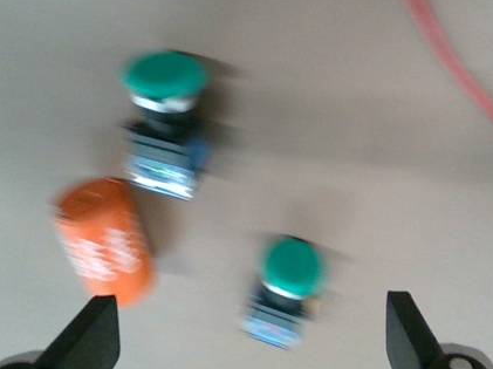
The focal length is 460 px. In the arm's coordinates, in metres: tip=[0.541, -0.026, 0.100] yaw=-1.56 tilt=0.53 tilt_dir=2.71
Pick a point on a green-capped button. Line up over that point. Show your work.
Green-capped button: pixel (156, 74)
Going straight down, the gripper lands at: (310, 141)
Gap right in the picture ≈ -0.075 m
Gap up in the picture ≈ 0.045 m
Picture right, in the arm's axes = (cos(yaw), sin(yaw)) = (cos(-1.56), sin(-1.56)) = (0.011, -1.000)
Picture up, in the arm's axes = (-sin(yaw), cos(yaw)) = (1.000, 0.011)
Move = gap right · picture right + gap up · picture up = -0.075 · (0.011, -1.000) + 0.045 · (1.000, 0.011) = (0.044, 0.075) m
Target = tip + move = (0.541, -0.026) + (0.044, 0.075) = (0.585, 0.049) m
Length of the move = √(0.044² + 0.075²) = 0.087 m
Already lined up (within 0.02 m)? 0.087 ≥ 0.02, so no
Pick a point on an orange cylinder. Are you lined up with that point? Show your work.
Orange cylinder: pixel (98, 226)
Going straight down, the gripper lands at: (310, 141)
Gap right in the picture ≈ -0.126 m
Gap up in the picture ≈ -0.056 m
Picture right, in the arm's axes = (cos(yaw), sin(yaw)) = (cos(-1.56), sin(-1.56)) = (0.011, -1.000)
Picture up, in the arm's axes = (-sin(yaw), cos(yaw)) = (1.000, 0.011)
Move = gap right · picture right + gap up · picture up = -0.126 · (0.011, -1.000) + (-0.056) · (1.000, 0.011) = (-0.057, 0.125) m
Target = tip + move = (0.541, -0.026) + (-0.057, 0.125) = (0.484, 0.099) m
Length of the move = √((-0.057)² + 0.125²) = 0.137 m
Lined up (within 0.02 m)? 0.137 ≥ 0.02, so no
